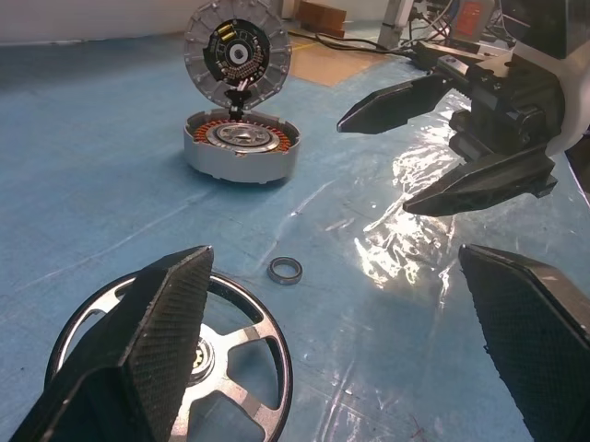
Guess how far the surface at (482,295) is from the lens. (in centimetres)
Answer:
Close to 9 cm.
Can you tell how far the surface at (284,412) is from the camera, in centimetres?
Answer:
Estimated at 13 cm.
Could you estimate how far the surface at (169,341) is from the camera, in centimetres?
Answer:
Close to 7 cm.
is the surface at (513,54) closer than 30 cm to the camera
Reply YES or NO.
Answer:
YES
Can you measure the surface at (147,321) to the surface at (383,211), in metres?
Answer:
Just about 0.24 m.
